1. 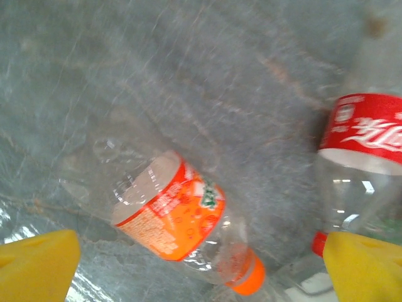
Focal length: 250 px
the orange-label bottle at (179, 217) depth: 13.5 centimeters.
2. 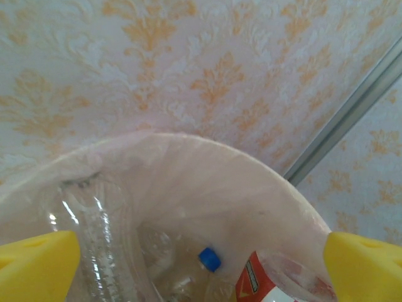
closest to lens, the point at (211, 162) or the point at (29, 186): The point at (29, 186).
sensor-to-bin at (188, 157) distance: 24.7 centimeters.
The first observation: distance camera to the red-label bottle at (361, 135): 17.4 centimeters.
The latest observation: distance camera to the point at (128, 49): 15.7 centimeters.
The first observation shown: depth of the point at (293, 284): 22.0 centimeters.
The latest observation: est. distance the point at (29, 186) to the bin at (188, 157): 13.4 centimeters.
